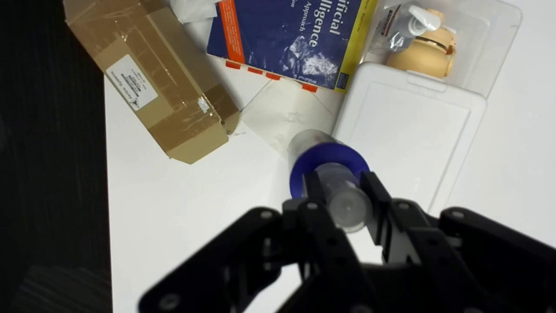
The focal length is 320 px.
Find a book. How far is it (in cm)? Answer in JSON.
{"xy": [296, 38], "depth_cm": 50.5}
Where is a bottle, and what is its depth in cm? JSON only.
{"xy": [408, 21], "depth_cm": 44.8}
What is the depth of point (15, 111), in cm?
132.3
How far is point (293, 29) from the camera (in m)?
0.501
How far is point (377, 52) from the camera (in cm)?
50.7
